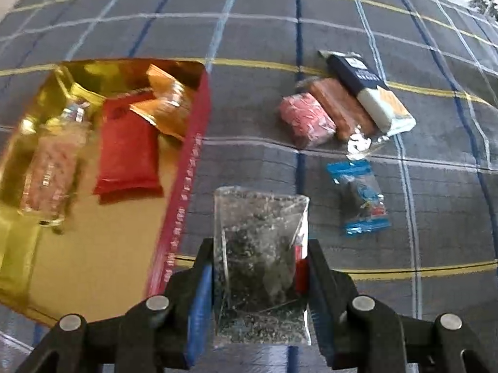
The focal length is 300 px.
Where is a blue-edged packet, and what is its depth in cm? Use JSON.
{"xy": [362, 205], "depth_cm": 22.1}
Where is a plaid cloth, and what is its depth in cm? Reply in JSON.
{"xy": [464, 251], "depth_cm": 21.9}
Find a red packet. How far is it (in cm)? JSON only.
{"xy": [129, 162], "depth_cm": 23.2}
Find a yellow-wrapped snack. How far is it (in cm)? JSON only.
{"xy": [169, 110], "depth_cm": 22.8}
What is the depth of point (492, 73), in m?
0.37
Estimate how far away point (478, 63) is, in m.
0.37
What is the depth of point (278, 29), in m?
0.36
